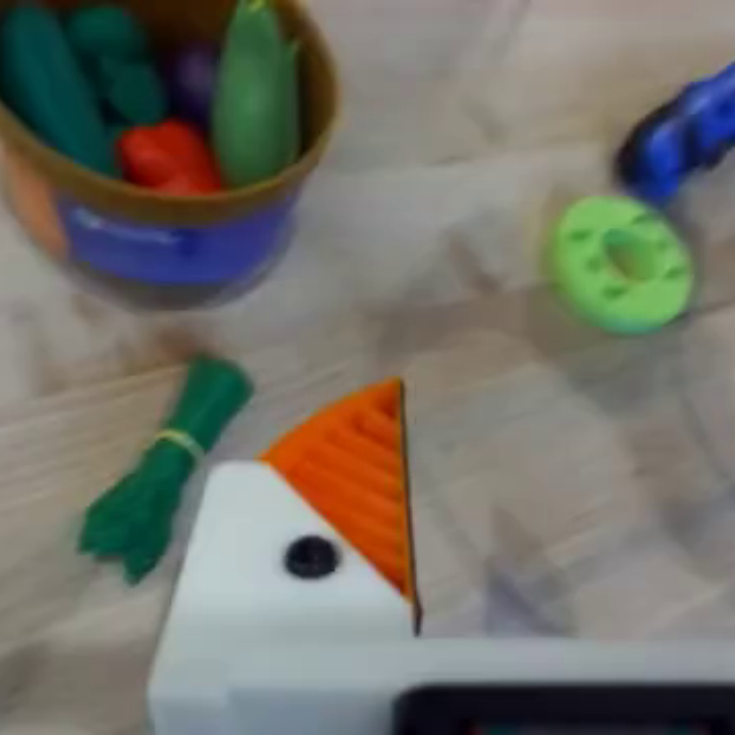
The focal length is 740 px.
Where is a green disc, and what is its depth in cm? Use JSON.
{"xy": [617, 256], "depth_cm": 45.4}
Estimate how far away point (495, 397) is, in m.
0.39
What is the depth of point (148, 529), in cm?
29.1
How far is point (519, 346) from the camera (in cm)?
41.1
